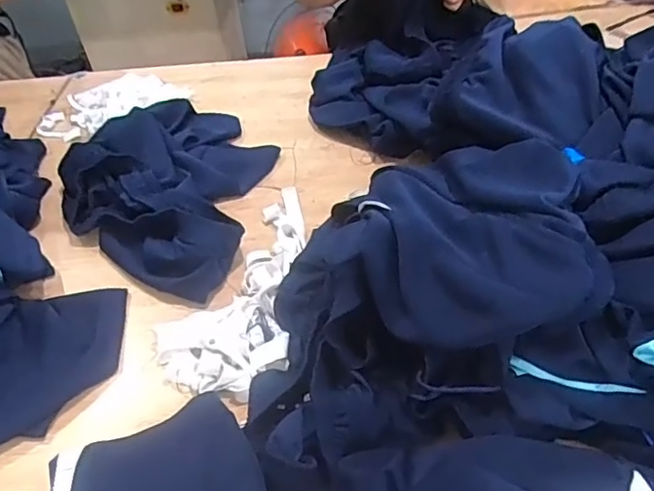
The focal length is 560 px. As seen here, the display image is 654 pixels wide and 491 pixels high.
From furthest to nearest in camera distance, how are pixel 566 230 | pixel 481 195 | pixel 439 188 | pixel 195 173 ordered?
pixel 195 173, pixel 439 188, pixel 481 195, pixel 566 230

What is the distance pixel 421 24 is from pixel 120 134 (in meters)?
0.554

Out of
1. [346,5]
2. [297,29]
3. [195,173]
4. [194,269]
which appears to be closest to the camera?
[194,269]

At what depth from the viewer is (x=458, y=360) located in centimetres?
51.1

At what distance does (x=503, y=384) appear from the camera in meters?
0.488

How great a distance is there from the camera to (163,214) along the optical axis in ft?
2.386

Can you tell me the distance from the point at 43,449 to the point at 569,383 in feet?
1.694

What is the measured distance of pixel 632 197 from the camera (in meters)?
0.530

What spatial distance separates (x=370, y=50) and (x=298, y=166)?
254mm

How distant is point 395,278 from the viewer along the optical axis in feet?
1.767

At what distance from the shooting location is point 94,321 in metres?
0.682

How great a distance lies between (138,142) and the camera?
0.848 m

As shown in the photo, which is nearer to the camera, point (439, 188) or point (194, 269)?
point (439, 188)

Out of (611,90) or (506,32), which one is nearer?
(611,90)

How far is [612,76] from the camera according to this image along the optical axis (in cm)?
61.3

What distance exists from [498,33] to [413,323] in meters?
0.385

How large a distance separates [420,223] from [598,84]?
0.266 m

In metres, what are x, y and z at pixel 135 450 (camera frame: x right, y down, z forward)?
(-0.183, 0.196, 0.539)

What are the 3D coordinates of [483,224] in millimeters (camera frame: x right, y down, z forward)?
(141, -19, 508)

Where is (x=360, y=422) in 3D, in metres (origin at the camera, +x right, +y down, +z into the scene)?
(0.031, 0.164, 0.524)

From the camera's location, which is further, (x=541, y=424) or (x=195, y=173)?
(x=195, y=173)

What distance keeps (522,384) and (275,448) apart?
223 millimetres

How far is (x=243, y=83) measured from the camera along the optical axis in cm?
108.6
